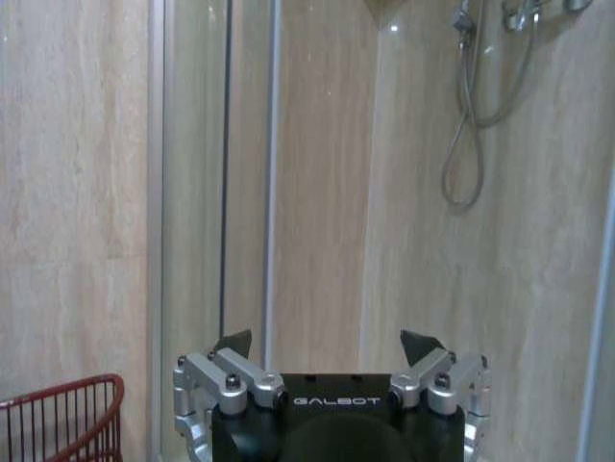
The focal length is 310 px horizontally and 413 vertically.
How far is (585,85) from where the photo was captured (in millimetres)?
812

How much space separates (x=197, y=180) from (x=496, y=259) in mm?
912

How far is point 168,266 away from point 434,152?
0.911 m

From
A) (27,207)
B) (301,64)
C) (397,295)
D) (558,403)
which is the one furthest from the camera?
(397,295)

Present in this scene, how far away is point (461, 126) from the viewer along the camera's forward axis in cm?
103.8

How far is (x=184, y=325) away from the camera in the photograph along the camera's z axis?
2.850 ft

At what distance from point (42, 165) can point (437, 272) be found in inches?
44.50

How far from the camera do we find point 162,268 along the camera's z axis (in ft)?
2.651

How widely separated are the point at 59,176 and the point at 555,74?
126.6 cm

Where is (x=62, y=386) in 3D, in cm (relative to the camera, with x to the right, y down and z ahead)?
(-54.5, 25.0, 67.6)

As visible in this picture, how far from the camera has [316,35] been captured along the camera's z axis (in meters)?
1.102

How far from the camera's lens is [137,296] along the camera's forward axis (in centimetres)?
80.4

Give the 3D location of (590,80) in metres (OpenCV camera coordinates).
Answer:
(0.722, -0.297, 0.805)

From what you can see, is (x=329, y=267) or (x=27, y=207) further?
(x=329, y=267)

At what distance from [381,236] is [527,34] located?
2.180ft

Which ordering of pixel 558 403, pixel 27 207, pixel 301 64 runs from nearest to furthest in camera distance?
pixel 27 207 < pixel 558 403 < pixel 301 64

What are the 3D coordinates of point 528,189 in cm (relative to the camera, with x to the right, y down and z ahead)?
(63.3, -9.8, 90.2)

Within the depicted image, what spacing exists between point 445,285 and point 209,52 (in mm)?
929

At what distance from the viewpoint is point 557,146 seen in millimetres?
853

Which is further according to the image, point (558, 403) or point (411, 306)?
point (411, 306)

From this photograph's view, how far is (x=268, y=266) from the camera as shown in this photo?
1054mm

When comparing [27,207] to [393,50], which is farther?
[393,50]

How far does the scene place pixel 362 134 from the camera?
1305mm
